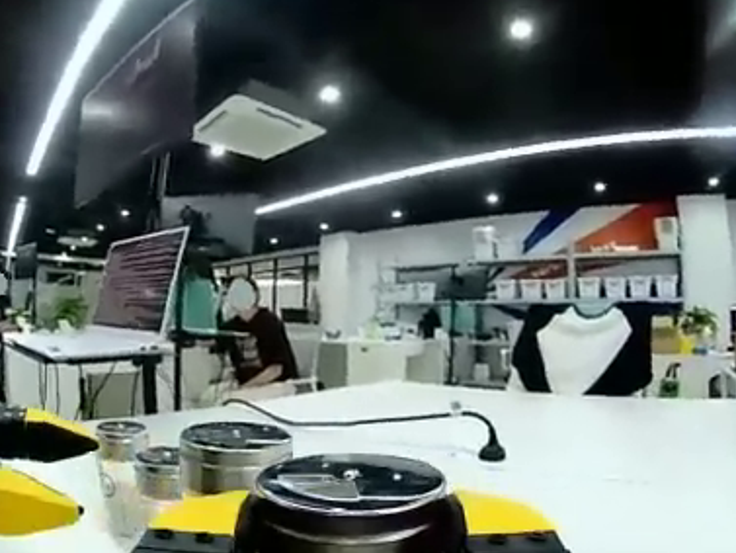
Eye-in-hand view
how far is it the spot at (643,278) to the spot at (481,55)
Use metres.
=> 3.13 m.
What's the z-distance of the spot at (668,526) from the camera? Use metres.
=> 0.24 m.
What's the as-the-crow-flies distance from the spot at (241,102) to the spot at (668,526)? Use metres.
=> 3.21 m.
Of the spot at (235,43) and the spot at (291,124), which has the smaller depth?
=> The spot at (235,43).
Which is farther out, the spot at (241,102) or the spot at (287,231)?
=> The spot at (287,231).
